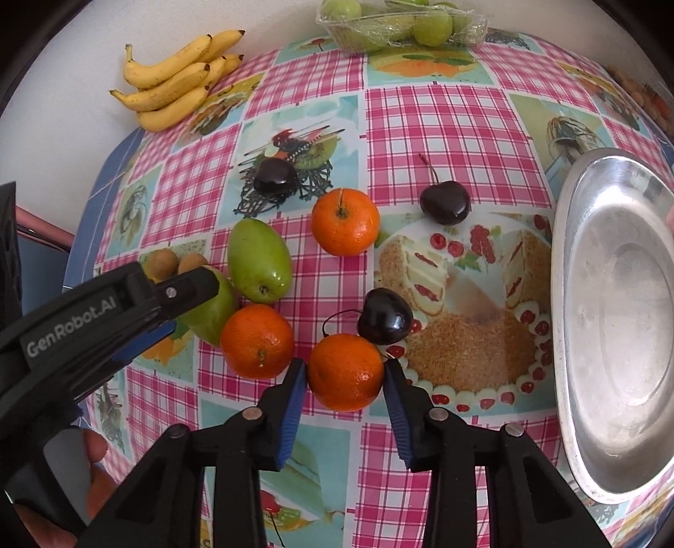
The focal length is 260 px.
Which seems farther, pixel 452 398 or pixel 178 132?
pixel 178 132

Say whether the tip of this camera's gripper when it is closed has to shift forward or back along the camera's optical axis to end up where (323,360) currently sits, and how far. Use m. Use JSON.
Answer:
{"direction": "back", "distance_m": 0.020}

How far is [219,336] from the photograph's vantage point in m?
0.139

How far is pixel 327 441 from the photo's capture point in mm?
132

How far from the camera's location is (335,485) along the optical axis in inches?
4.89

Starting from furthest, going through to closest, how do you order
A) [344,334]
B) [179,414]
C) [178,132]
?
[178,132]
[179,414]
[344,334]

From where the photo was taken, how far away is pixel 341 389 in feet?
0.343

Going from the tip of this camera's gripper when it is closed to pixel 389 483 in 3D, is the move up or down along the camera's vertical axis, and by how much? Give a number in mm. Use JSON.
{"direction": "down", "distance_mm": 69}

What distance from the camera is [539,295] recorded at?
114 millimetres

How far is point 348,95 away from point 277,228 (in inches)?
5.43

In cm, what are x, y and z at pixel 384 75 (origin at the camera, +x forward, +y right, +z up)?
(16.9, 3.9, 20.1)

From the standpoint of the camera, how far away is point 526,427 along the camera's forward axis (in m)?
0.102

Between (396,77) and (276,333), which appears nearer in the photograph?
(276,333)

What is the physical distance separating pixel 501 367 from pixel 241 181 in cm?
22.6

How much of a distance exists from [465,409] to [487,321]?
0.048 metres

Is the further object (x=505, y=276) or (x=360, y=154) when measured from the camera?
(x=360, y=154)

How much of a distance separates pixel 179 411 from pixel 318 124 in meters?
0.259

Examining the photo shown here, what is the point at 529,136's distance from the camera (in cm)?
12.7

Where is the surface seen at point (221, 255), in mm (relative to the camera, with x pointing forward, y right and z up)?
(178, -91, 31)

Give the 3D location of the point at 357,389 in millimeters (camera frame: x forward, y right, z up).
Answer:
(104, 7, -39)

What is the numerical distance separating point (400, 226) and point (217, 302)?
114mm

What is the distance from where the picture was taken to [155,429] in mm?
171

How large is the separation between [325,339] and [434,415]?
0.059 meters

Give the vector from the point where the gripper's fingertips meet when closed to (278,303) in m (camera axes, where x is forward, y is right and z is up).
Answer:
(0.028, -0.040, 0.032)

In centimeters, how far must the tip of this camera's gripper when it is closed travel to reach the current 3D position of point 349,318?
2.8

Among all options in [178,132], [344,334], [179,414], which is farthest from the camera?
[178,132]

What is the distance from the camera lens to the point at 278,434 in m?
0.070
